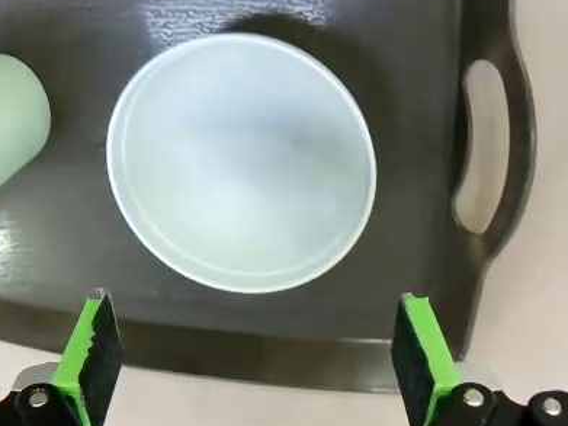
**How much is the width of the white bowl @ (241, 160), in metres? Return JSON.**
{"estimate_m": 0.113}

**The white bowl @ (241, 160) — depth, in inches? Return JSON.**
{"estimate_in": 10.4}

